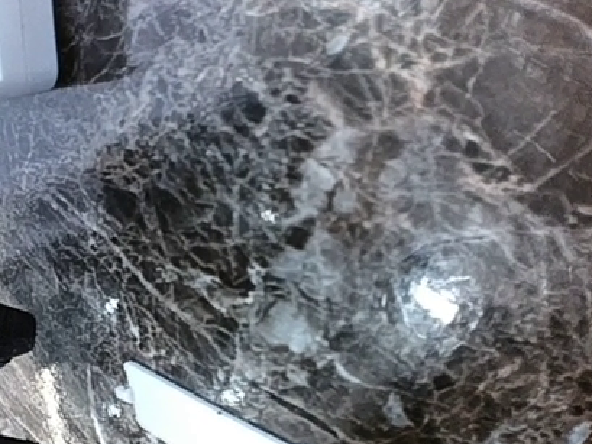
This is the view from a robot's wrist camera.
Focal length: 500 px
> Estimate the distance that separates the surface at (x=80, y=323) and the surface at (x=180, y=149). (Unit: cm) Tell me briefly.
The real-world distance between the surface at (x=80, y=323) and the surface at (x=180, y=149) is approximately 7.8 cm.
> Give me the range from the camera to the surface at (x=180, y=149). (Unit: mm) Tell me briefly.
Looking through the camera, the surface at (x=180, y=149) is about 90 mm away.
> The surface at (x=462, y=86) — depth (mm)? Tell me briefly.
In this image, the depth of the surface at (x=462, y=86) is roughly 58 mm.
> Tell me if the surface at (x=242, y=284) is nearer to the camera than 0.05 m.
No
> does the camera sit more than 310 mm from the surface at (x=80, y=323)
No
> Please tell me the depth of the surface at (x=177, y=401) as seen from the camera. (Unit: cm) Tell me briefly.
The distance from the camera to the surface at (x=177, y=401) is 11.7 cm.
